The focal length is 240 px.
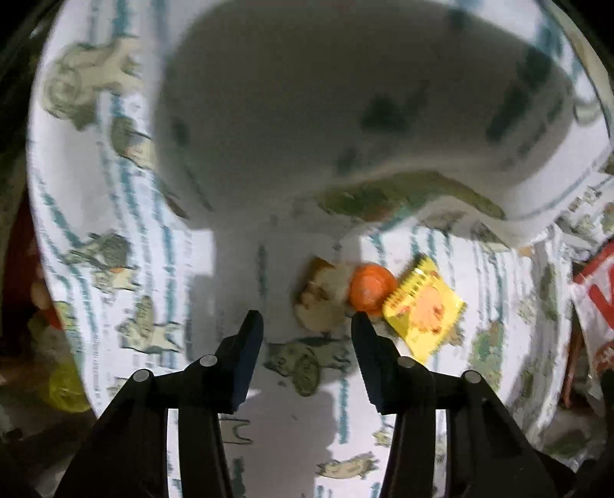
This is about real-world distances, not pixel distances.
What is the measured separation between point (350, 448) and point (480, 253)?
18.6 centimetres

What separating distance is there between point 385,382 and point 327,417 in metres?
0.088

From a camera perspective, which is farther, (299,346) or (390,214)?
(299,346)

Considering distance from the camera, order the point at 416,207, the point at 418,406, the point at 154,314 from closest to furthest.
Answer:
1. the point at 418,406
2. the point at 416,207
3. the point at 154,314

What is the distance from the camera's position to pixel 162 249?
13.2cm

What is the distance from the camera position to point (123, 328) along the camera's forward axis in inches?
4.74

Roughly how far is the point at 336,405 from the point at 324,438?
0.089 ft

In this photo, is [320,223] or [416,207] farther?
[320,223]

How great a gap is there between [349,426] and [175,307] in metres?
0.137

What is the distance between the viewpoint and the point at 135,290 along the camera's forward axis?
0.127m

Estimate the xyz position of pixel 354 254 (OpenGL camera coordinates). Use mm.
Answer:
(31, 1, -149)

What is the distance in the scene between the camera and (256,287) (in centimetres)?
13.8

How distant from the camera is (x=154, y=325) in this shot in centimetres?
12.5

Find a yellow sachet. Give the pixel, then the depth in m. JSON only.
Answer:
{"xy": [424, 307], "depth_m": 0.137}

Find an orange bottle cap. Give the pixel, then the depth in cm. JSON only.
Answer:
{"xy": [371, 287], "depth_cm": 13.9}

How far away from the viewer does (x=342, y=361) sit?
0.135 m

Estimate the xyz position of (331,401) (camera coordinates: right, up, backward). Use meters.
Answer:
(0.017, -0.093, -0.128)

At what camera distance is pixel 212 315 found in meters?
0.132

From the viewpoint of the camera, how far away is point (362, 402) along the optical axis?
0.425 feet

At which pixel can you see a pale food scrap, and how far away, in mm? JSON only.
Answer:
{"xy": [321, 297], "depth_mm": 139}
